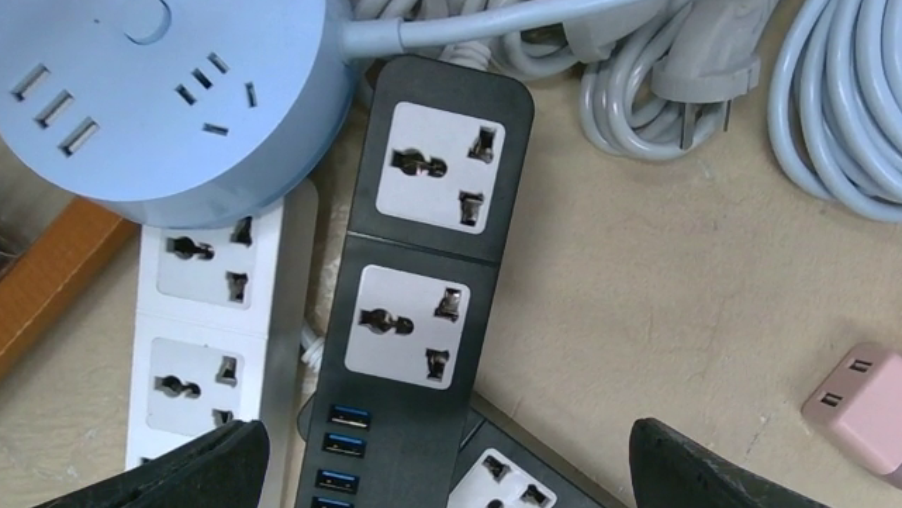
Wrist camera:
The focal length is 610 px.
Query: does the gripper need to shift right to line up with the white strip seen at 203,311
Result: no
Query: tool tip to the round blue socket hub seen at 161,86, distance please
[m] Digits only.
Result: 0.126
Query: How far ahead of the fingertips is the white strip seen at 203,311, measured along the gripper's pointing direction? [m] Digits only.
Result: 0.063
